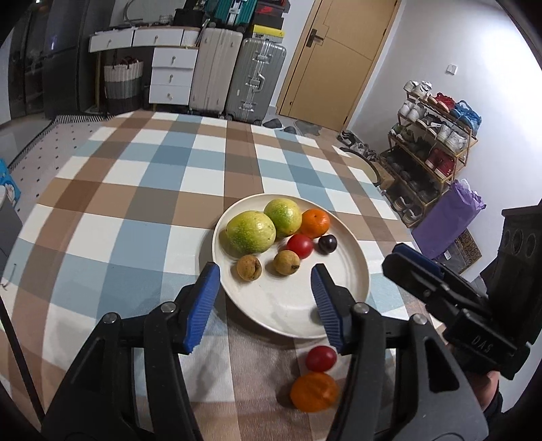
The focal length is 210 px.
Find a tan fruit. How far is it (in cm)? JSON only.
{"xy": [249, 267], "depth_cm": 22.8}
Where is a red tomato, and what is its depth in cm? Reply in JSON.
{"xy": [320, 359], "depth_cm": 16.7}
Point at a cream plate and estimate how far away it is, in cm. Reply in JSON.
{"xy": [281, 304], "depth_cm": 23.2}
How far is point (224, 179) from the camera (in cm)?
37.2
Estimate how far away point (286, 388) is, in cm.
16.0
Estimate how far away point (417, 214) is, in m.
1.400
